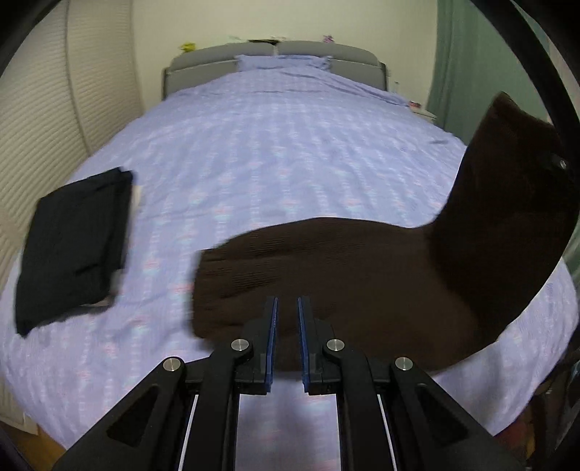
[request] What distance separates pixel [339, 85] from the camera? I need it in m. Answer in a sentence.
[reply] From the viewpoint of this photo, pixel [339, 85] is 1.137 m away.
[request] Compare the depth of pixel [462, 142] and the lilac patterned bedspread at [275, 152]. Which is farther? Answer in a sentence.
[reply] Looking at pixel [462, 142] and the lilac patterned bedspread at [275, 152], the one further back is pixel [462, 142].
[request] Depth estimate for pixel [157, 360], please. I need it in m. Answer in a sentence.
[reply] The depth of pixel [157, 360] is 0.194 m.
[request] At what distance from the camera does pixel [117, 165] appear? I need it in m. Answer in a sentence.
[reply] Pixel [117, 165] has a depth from the camera of 0.484 m.
